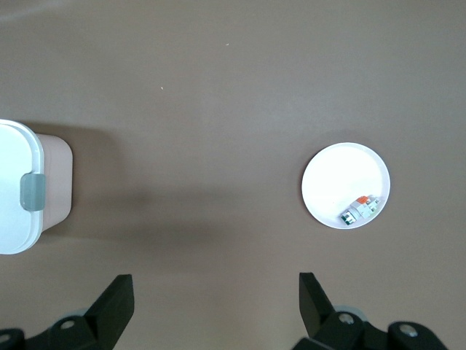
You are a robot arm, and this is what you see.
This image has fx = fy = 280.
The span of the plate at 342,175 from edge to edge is 18.5 centimeters.
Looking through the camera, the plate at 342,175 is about 60.4 centimeters away.
